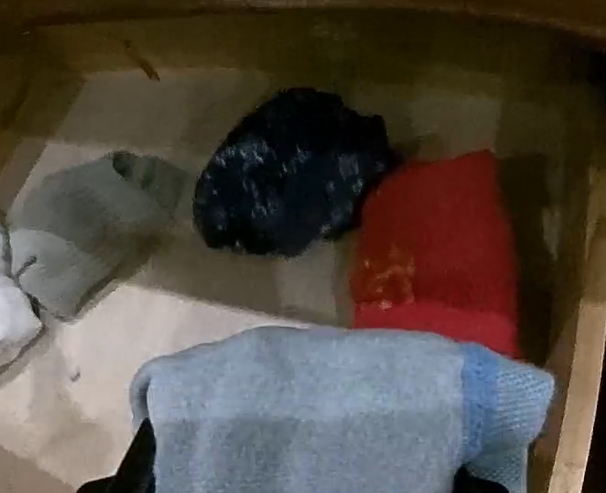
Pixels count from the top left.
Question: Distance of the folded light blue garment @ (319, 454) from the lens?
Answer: 94 mm from the camera.

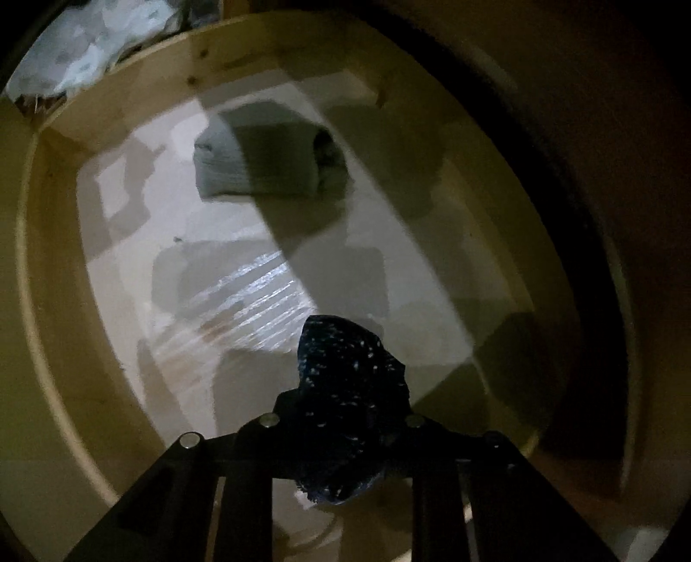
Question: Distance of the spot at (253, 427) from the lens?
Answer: 75 mm from the camera.

